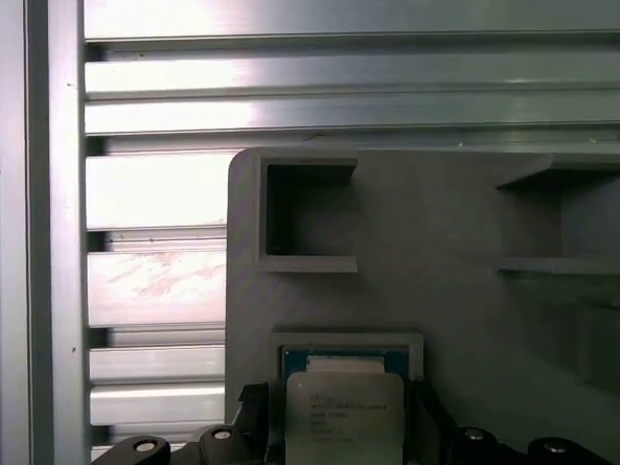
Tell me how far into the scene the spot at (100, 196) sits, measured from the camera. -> Roughly 0.172 m.
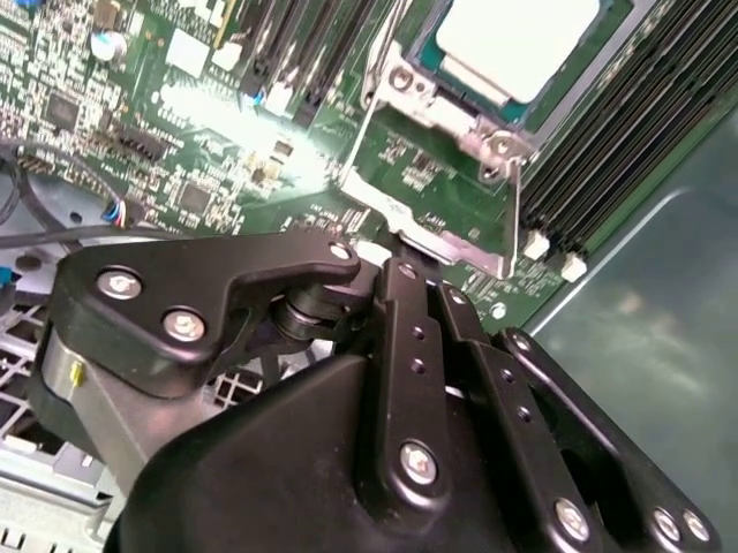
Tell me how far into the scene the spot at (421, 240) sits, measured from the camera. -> Roughly 0.152 m.
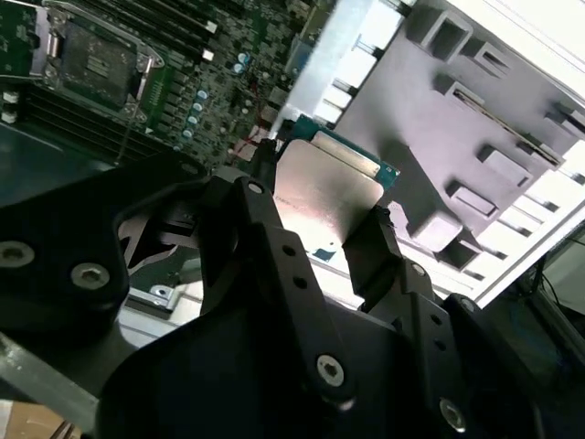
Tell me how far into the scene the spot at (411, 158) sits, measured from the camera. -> Roughly 0.338 m.
